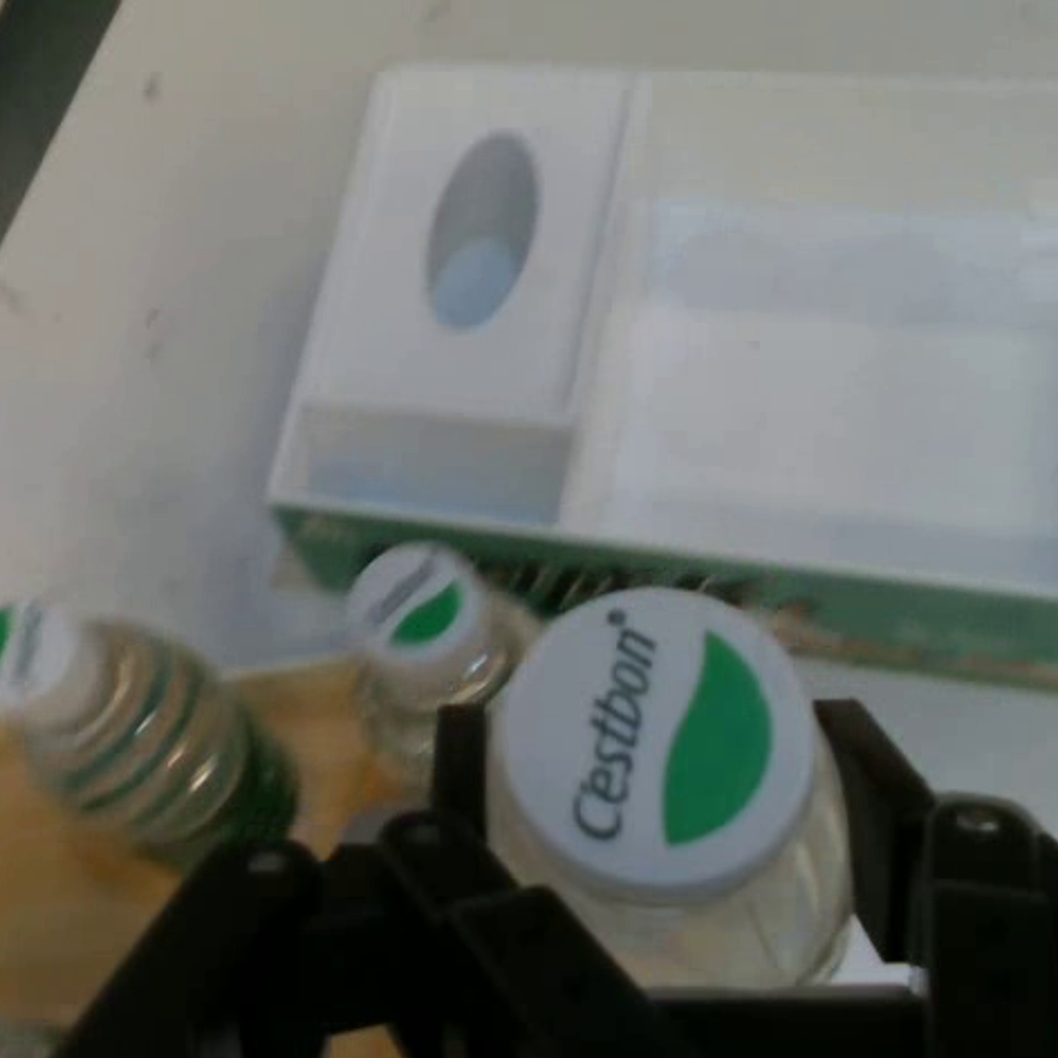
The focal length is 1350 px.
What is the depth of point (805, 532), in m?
0.510
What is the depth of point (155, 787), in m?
0.386
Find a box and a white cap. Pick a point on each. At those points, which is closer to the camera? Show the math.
Box: pixel (763, 341), depth ≈ 54.5 cm
White cap: pixel (657, 738), depth ≈ 15.5 cm
Comparison: 15.5 < 54.5
Answer: white cap
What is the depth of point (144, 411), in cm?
60.4
